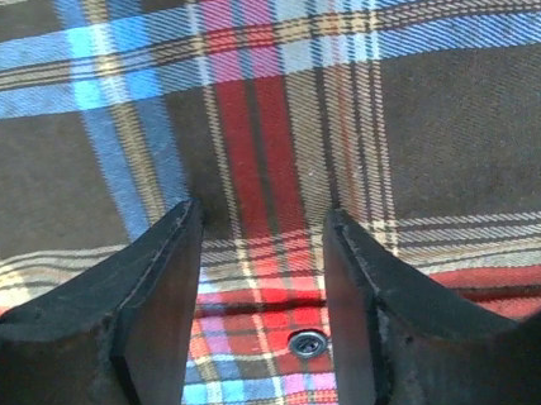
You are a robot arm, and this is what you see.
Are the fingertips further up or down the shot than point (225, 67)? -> Down.
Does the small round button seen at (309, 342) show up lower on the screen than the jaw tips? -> Yes.
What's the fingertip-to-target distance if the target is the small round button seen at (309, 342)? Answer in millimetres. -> 48 mm.
